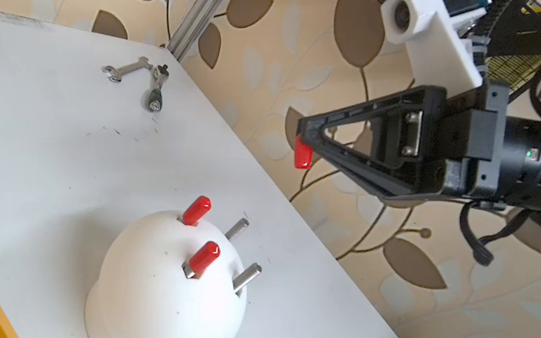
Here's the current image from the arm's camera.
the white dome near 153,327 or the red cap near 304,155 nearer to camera The white dome.
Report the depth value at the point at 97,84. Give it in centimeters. Roughly 52.2 centimeters.
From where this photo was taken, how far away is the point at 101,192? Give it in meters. Roughly 0.387 meters.
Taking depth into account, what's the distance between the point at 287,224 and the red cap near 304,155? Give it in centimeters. Roughly 39.0 centimeters.
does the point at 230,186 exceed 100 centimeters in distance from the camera No.
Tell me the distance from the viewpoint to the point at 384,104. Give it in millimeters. Roughly 312 millimeters.
